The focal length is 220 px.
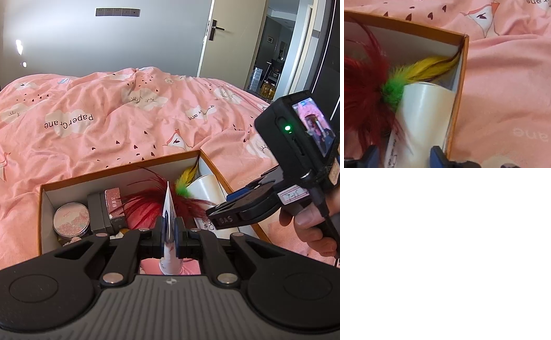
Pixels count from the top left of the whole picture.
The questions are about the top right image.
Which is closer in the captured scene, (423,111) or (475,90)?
(423,111)

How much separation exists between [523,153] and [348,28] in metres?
0.23

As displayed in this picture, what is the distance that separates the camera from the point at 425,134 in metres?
0.17

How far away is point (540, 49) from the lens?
1.256 feet

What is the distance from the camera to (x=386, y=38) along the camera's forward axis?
0.744 feet

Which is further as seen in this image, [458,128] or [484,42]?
[484,42]

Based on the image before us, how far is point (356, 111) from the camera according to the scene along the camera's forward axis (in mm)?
189

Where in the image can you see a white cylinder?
(418, 133)

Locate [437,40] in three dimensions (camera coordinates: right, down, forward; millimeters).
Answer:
(-9, -44, 222)

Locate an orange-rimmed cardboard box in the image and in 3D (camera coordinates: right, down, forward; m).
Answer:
(355, 16), at (-0.090, -0.071, 0.206)

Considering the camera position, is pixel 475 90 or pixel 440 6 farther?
pixel 440 6

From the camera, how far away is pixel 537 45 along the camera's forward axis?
0.38m

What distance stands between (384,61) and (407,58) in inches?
1.27

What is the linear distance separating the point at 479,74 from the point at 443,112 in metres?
0.16

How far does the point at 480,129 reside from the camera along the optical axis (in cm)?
26.3

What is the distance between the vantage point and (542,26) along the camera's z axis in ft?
1.53

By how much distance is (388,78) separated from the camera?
0.21m

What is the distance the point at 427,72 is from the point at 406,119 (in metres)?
0.06

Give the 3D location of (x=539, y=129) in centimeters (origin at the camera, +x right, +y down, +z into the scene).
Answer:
(12.4, 5.7, 27.6)
